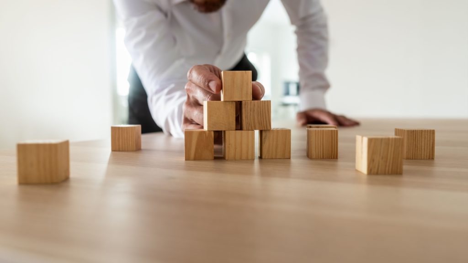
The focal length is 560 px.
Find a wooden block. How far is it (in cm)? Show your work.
Location: (43, 161)
Edges: (18, 165), (69, 158)
Apparent span = sqrt((69 - 18)^2 + (165 - 158)^2) = 51 px
Physical span ≈ 5.1 cm
Depth = focal length * physical span / apparent span = 560 * 5.1 / 51 = 56.0 cm
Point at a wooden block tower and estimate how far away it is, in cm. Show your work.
Location: (247, 123)
Edges: (187, 129), (289, 132)
Apparent span = sqrt((289 - 187)^2 + (132 - 129)^2) = 102 px
Physical span ≈ 12.7 cm
Depth = focal length * physical span / apparent span = 560 * 12.7 / 102 = 69.7 cm
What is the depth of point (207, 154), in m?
0.68
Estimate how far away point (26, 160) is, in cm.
54.8
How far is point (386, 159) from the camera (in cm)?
58.7
